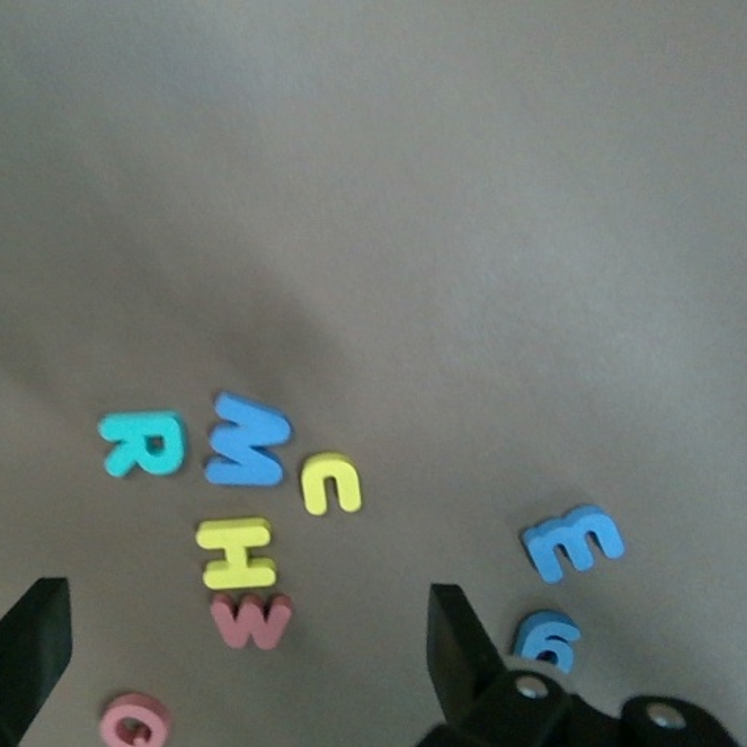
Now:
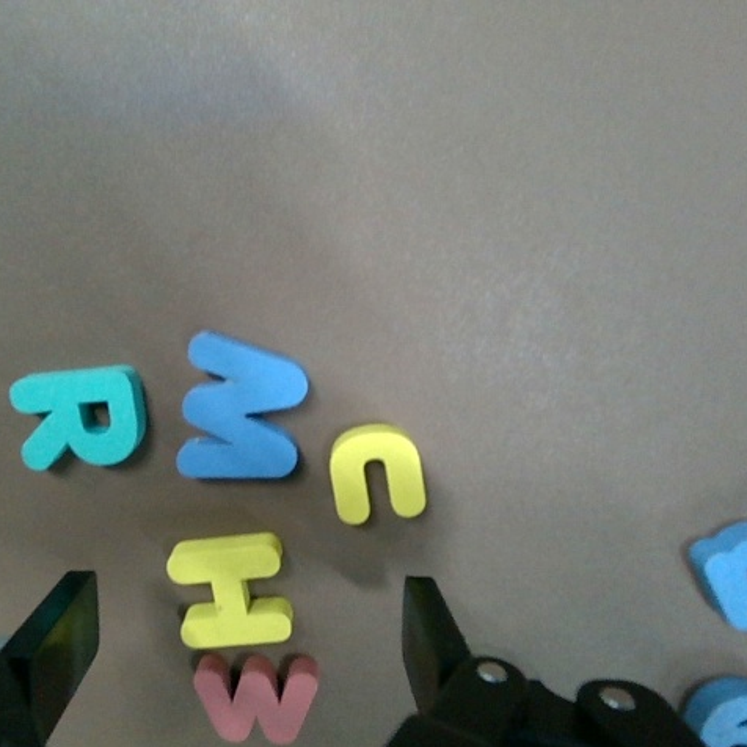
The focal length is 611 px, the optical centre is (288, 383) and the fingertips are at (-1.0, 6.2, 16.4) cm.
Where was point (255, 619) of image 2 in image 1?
[251, 571]
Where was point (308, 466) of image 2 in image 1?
[288, 477]
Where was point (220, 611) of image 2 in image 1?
[229, 566]
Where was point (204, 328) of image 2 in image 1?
[225, 391]
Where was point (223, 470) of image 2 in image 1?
[234, 480]
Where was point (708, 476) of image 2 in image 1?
[533, 491]
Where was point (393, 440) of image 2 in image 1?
[341, 465]
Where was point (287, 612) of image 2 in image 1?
[273, 568]
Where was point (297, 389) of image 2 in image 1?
[283, 433]
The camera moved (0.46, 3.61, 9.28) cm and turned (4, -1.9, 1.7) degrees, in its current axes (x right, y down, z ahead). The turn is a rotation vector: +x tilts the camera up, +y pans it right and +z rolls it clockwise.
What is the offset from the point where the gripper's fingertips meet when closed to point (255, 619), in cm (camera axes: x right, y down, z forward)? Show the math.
In image 1: (251, 571)
Lens distortion: small
With the camera's turn undone = (251, 571) rotated by (-4, 1.9, -1.7) degrees = (277, 619)
Parallax in x = 277 - 255 = 22 px
Pixels from centre = 277 - 288 = -11 px
Depth = (focal length × move right - pixels from centre × move ahead) / parallax = (611 × 0.46 - (-11) × 9.28) / 22 = (281.06 - (-102.08)) / 22 = 383.14 / 22 = 17.4 cm
Right of the camera = (x - centre x) × depth / focal length = (255 - 288) × 17.4 / 611 = -0.9 cm
Down from the camera = (y - centre y) × depth / focal length = (619 - 383) × 17.4 / 611 = 6.7 cm
Offset = (right, down, depth) - fingertips = (-0.9, 6.7, 17.4) - (-1.0, 6.2, 16.4) = (0.1, 0.5, 1.0) cm
Would closing now pinch that exact spot? maybe
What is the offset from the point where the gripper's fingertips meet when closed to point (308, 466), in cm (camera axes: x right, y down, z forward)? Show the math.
In image 1: (288, 477)
Lens distortion: small
With the camera's turn undone = (288, 477) rotated by (-4, 1.9, -1.7) degrees = (312, 521)
Parallax in y = 521 - 466 = 55 px
Pixels from centre = 521 - 383 = 138 px
Depth = (focal length × move down - pixels from centre × move ahead) / parallax = (611 × 3.61 - 138 × 9.28) / 55 = (2205.71 - 1280.64) / 55 = 925.07 / 55 = 16.8 cm
Right of the camera = (x - centre x) × depth / focal length = (308 - 288) × 16.8 / 611 = 0.5 cm
Down from the camera = (y - centre y) × depth / focal length = (466 - 383) × 16.8 / 611 = 2.3 cm
Offset = (right, down, depth) - fingertips = (0.5, 2.3, 16.8) - (-1.0, 6.2, 16.4) = (1.5, -3.9, 0.4) cm
Would closing now pinch that exact spot? no
